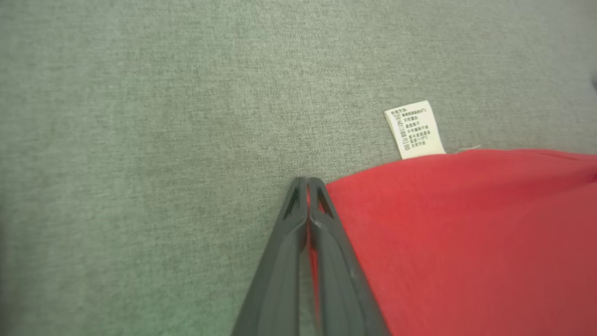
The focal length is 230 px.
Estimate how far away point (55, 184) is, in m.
0.076
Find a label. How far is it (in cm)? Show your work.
Location: (415, 128)
Edge pixels: (406, 105), (422, 155)
Span in pixels = sqrt((422 - 406)^2 + (155 - 105)^2) = 52 px
True span ≈ 2.9 cm
Distance from the camera = focal length * true span / span in pixels = 230 * 2.9 / 52 = 12.8 cm
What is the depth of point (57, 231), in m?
0.074
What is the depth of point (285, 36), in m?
0.111
